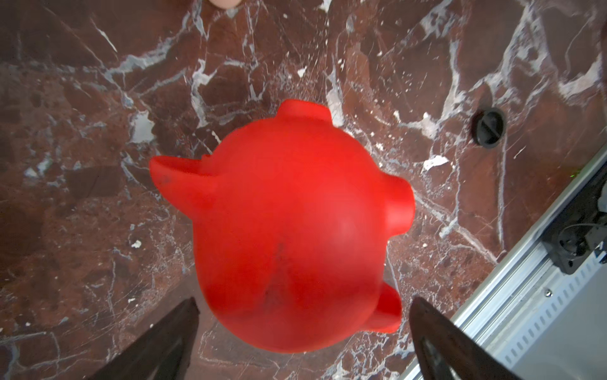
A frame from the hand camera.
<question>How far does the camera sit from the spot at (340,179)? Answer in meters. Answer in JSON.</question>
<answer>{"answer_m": 0.081}</answer>
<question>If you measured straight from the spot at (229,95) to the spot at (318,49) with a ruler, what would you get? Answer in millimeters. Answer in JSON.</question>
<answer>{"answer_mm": 76}</answer>
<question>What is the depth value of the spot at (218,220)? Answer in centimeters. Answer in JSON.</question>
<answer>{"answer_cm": 8.3}</answer>
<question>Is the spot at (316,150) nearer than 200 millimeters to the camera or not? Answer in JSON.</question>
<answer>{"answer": true}</answer>
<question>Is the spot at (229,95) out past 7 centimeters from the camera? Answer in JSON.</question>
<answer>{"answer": true}</answer>
